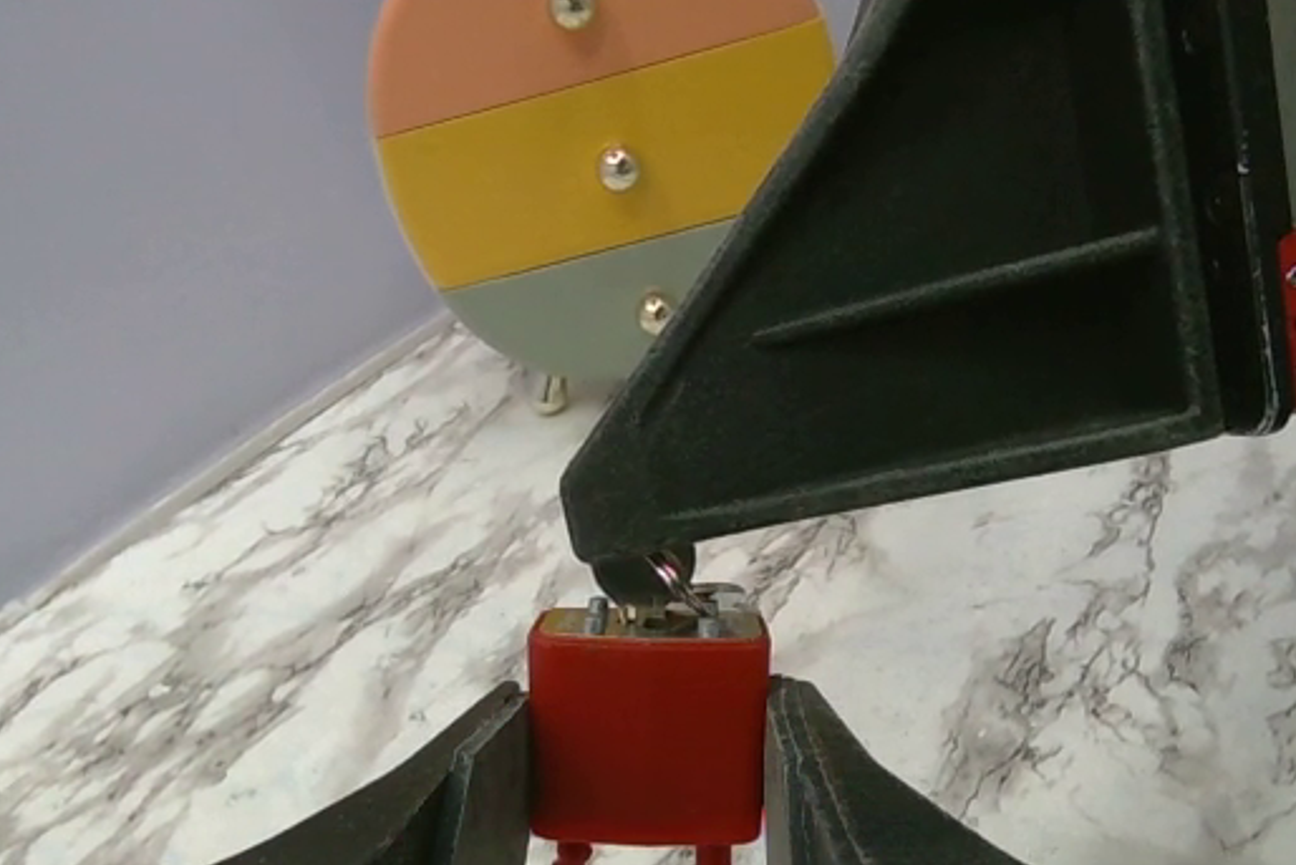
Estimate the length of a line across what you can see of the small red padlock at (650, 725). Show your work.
True size ≈ 3.2 cm
Edge pixels: (650, 616), (650, 846)
Size in pixels = 846 − 616 = 230 px
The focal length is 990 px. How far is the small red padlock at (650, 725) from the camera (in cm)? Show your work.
Distance from the camera = focal length × true size / size in pixels = 990 × 3.2 / 230 = 13.8 cm
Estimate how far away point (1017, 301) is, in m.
0.120
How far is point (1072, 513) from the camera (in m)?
0.430
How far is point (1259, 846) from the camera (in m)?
0.301
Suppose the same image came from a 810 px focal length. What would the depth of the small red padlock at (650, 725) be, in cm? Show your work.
Distance from the camera = focal length × true size / size in pixels = 810 × 3.2 / 230 = 11.3 cm
